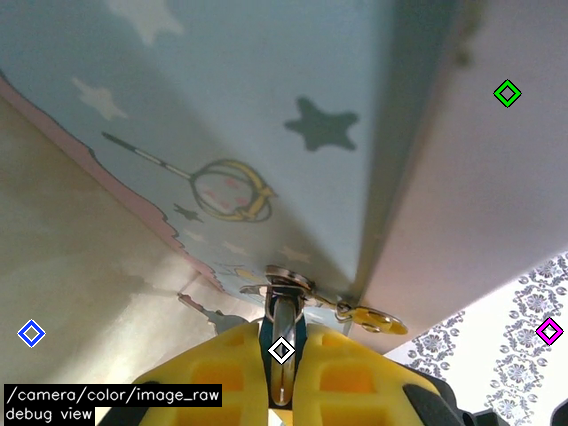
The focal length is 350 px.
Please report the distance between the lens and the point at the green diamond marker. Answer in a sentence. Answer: The depth is 3 cm.
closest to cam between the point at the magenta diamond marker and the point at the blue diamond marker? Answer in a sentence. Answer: The nearer one is the point at the blue diamond marker.
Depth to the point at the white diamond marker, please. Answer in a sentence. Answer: The camera is 7 cm from the point at the white diamond marker.
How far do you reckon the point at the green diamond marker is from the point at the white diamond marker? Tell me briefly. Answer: Around 6 cm, point to point.
